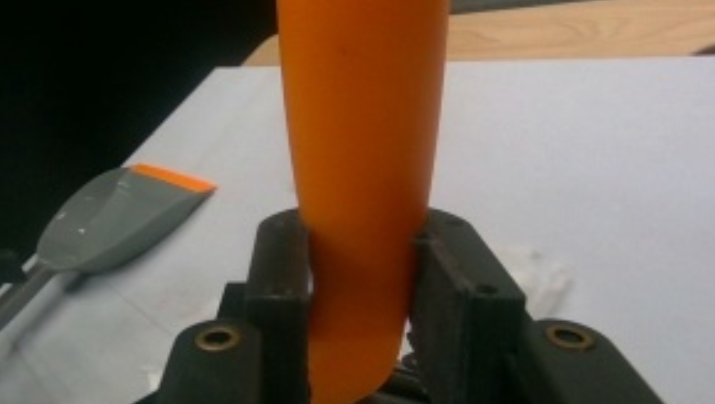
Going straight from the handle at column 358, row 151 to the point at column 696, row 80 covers 30 centimeters.
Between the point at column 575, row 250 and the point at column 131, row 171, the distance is 46 centimeters.
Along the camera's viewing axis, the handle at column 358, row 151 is 9 centimeters out.
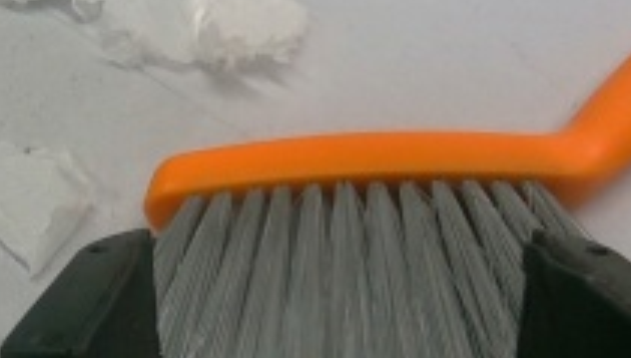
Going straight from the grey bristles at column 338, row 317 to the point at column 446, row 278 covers 3 centimeters.
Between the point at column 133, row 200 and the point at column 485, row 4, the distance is 14 centimeters.
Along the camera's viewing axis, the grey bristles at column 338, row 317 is 15 centimeters out.
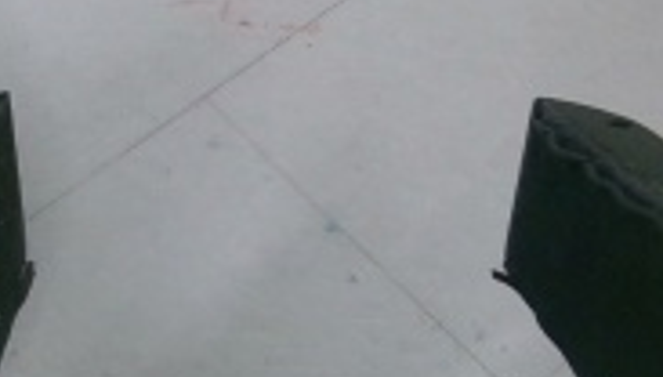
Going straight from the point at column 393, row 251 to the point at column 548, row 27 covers 7 centimeters.
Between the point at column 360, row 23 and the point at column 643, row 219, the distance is 12 centimeters.
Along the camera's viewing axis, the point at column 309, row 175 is 17 centimeters out.
